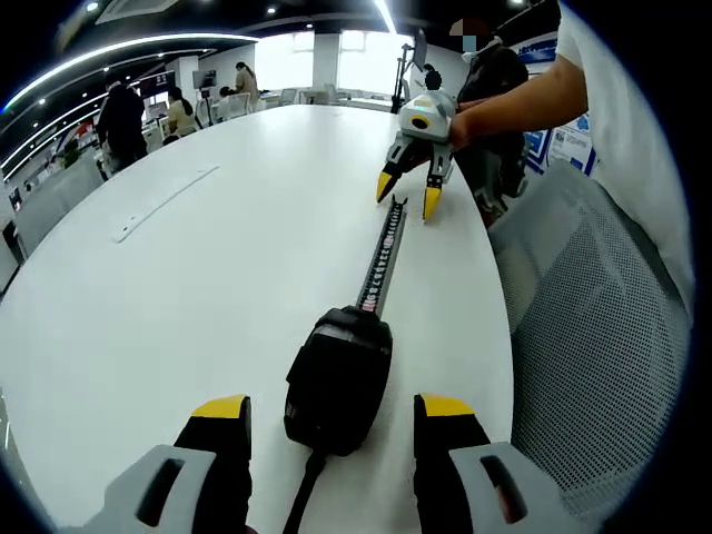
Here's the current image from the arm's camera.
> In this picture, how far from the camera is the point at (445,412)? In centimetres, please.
8.3 centimetres
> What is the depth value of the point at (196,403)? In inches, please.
5.7 inches
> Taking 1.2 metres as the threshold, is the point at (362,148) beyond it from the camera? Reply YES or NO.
NO
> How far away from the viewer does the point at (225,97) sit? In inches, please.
94.5 inches
